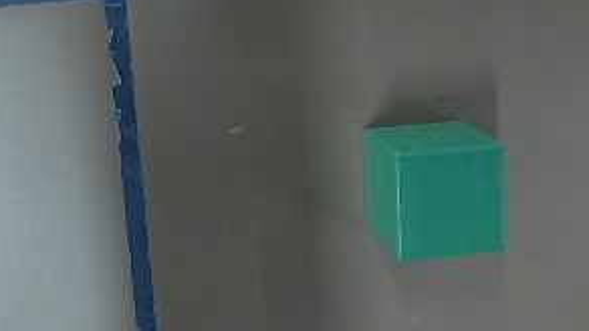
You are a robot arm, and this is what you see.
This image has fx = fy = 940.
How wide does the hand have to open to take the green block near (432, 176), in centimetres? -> 6.1
